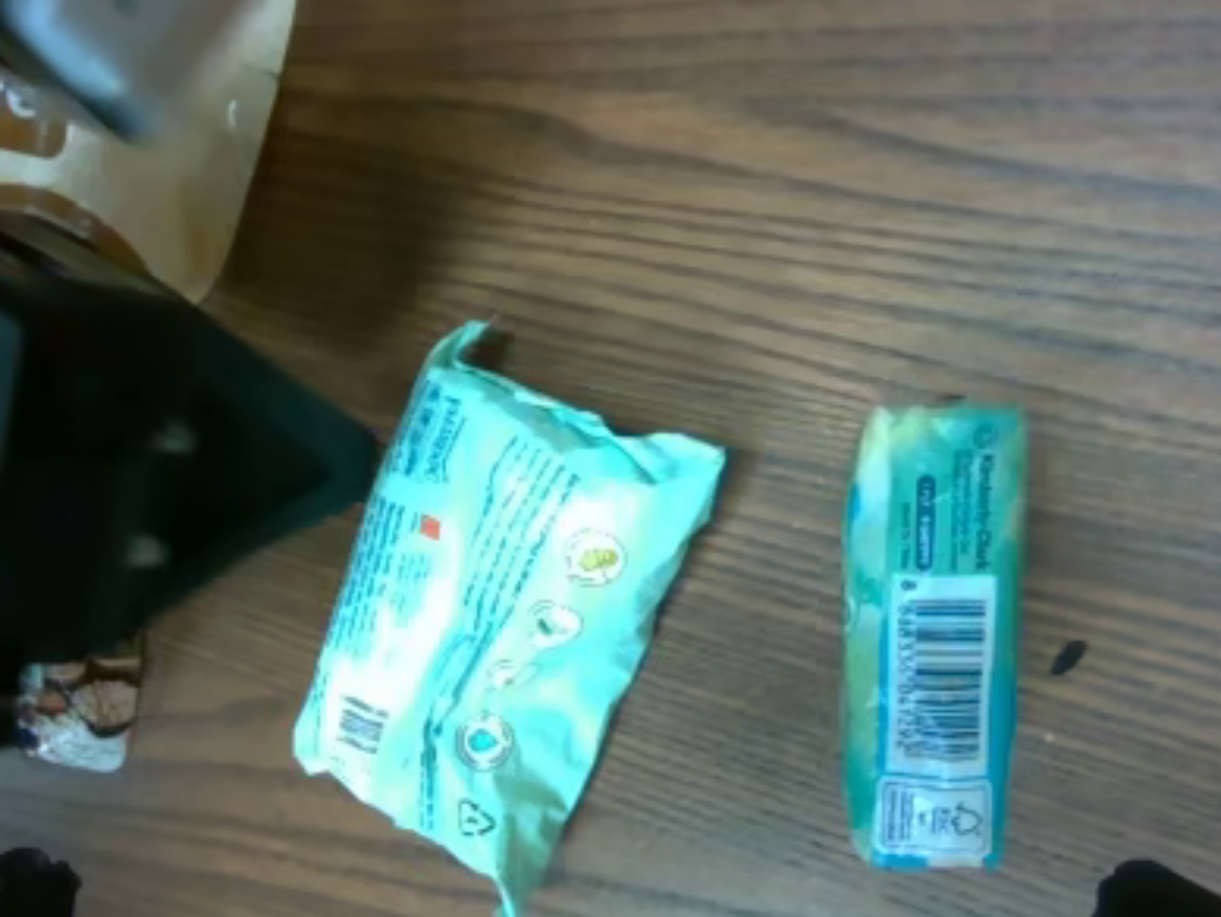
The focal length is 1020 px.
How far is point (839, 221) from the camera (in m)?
0.211
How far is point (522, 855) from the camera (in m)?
0.232
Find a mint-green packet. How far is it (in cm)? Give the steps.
Pixel: (940, 478)
Edges: (918, 866), (941, 409)
Size in the image = √((941 − 918)² + (866 − 409)²) = 458 px
Physical size ≈ 7.3 cm
Distance from the camera = focal length × physical size / size in the image = 1020 × 7.3 / 458 = 16.3 cm
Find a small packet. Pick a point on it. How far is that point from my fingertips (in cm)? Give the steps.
Where the fingertips would meet: at (604, 909), depth ≈ 9.5 cm
Small packet: at (535, 513), depth ≈ 20.7 cm
Forward = object depth − fingertip depth = 20.7 − 9.5 = 11.2 cm
Right of the fingertips ≈ -1.4 cm
Down from the fingertips ≈ -3.9 cm
Straight-line distance = √(forward² + right² + down²) = √(11.2² + (-1.4)² + (-3.9)²) = 11.9 cm
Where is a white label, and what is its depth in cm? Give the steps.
Pixel: (946, 604)
Edges: (938, 777), (943, 579)
Size in the image = √((943 − 938)² + (777 − 579)²) = 198 px
Physical size ≈ 3.1 cm
Distance from the camera = focal length × physical size / size in the image = 1020 × 3.1 / 198 = 16.0 cm
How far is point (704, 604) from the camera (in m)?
0.229
